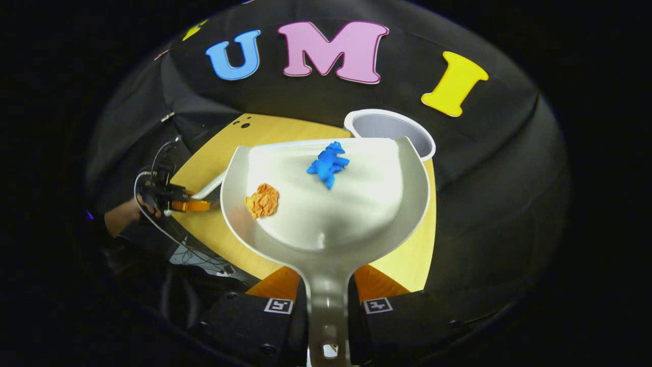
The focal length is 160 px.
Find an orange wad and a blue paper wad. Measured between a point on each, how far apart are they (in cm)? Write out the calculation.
Orange wad: pixel (262, 200), depth ≈ 15.9 cm
Blue paper wad: pixel (327, 163), depth ≈ 16.8 cm
Offset in the image plane ≈ 8.1 cm
Depth offset = 16.8 - 15.9 = 0.9 cm
Straight-line distance = √(offset in the image plane² + depth offset²) = √(8.1² + 0.9²) = 8.1 cm
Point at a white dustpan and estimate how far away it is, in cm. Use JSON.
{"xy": [351, 204], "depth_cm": 16.2}
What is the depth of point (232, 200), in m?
0.14
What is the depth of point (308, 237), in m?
0.15
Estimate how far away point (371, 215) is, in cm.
15.5
